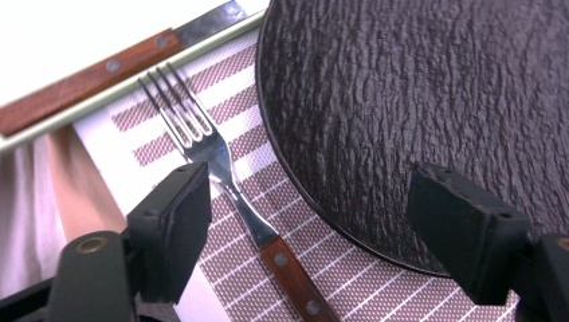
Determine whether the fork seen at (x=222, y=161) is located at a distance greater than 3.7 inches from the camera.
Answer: yes
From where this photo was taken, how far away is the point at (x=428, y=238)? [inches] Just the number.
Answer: 3.4
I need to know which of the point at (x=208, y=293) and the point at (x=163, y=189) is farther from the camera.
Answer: point at (x=208, y=293)
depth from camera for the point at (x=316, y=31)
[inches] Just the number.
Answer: 6.4
